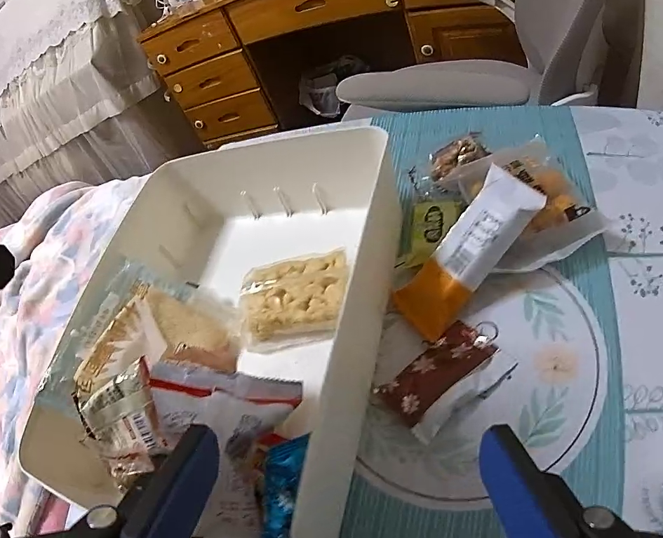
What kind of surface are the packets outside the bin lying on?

They are lying on a white and teal covering printed with leaves and a circular design.

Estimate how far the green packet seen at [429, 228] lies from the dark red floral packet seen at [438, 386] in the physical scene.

5.2 inches

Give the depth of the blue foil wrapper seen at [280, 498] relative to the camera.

7.6 inches

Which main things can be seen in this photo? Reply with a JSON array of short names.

["white plastic bin", "packaged snacks", "orange-and-white packet", "dark red floral packet", "green packet", "blue foil wrapper", "wooden desk with drawers", "grey chair", "patterned table covering", "floral bedding"]

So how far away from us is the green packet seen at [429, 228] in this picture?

13.2 inches

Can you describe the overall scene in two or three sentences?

A white plastic bin holds several wrapped snacks, and more packets lie in a loose group beside it. Behind them are a wooden piece of furniture with drawers and a grey chair. Two dark gripper fingers reach in from the bottom of the view.

